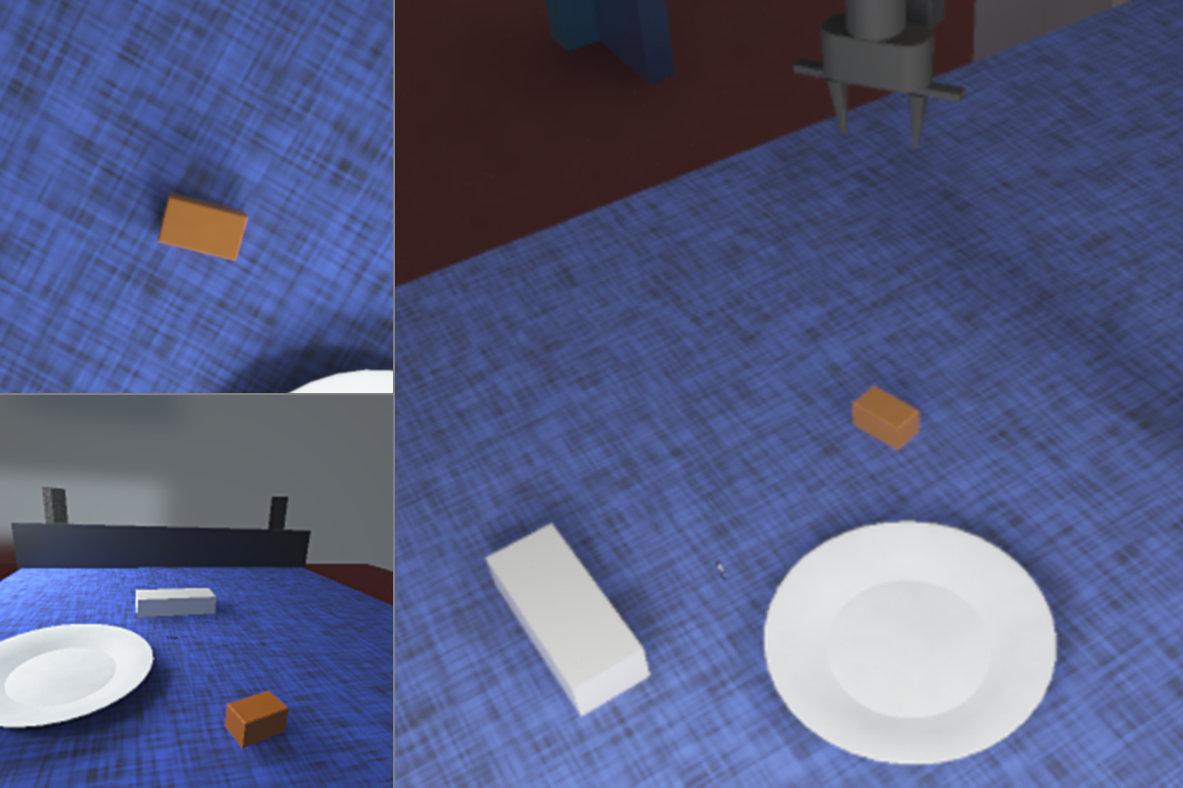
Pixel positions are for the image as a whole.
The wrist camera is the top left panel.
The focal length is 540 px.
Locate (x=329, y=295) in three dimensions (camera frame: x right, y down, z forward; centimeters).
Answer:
(9.7, 7.2, 39.3)

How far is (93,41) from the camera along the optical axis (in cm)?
37.1

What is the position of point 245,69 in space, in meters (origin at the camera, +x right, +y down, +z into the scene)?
(0.034, -0.088, 0.375)

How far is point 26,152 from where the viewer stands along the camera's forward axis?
378mm

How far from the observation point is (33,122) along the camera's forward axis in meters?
0.376

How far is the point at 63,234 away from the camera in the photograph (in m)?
0.384

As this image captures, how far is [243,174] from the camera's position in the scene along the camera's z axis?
1.254ft

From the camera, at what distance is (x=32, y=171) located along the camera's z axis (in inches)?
14.93

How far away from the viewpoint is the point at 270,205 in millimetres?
385

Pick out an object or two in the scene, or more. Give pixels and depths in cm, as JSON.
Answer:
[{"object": "block", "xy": [202, 226], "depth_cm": 35.6}]

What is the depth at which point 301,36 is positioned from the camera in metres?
0.373
